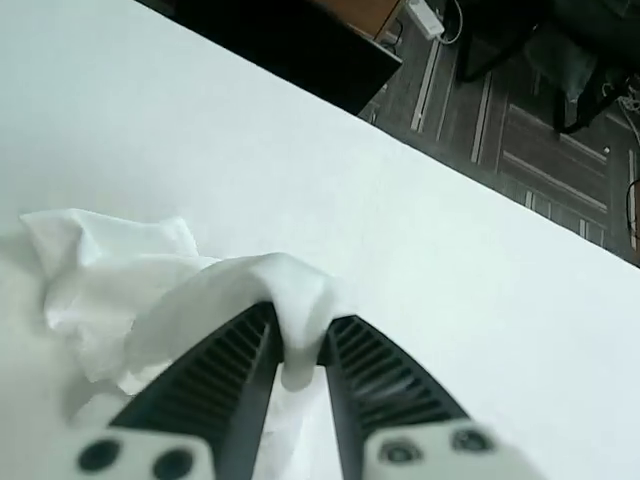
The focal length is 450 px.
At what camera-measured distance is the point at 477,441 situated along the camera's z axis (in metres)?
0.078

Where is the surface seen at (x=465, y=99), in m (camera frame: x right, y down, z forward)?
(0.519, -0.537, 1.722)

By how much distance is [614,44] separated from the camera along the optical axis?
1.594m

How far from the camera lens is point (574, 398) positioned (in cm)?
43.1

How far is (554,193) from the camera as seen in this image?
5.648ft

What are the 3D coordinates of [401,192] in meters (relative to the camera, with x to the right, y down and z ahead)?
(0.071, -0.047, 0.445)

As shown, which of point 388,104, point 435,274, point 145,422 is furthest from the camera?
point 388,104

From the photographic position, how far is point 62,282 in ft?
1.014

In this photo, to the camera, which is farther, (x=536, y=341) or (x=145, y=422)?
(x=536, y=341)

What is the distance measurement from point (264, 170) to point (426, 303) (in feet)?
0.621

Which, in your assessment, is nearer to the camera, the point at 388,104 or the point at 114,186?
the point at 114,186

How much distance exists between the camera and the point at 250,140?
407mm

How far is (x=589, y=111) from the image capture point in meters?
1.840

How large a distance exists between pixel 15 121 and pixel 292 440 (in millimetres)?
316

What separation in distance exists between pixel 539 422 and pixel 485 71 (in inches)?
64.16

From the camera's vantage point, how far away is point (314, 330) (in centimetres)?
12.7

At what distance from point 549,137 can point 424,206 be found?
1622 mm

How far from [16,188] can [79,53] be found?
5.12 inches

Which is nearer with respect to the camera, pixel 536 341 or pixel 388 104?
pixel 536 341

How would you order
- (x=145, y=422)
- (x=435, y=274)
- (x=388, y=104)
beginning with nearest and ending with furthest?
(x=145, y=422), (x=435, y=274), (x=388, y=104)

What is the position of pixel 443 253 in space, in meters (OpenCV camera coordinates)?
(0.110, 0.013, 0.435)

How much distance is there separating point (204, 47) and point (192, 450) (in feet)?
1.376

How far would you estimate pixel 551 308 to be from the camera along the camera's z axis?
18.02 inches
